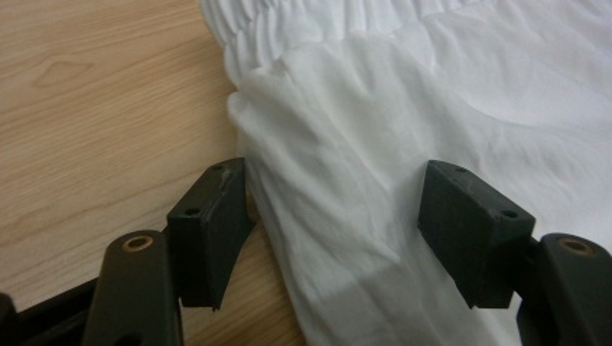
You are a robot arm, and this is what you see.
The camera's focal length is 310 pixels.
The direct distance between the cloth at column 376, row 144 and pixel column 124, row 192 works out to 8.5 cm.
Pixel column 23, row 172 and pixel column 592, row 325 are 15.0 cm apart.
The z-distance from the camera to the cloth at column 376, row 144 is 10.0 cm.
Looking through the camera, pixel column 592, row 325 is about 4.6 cm away.
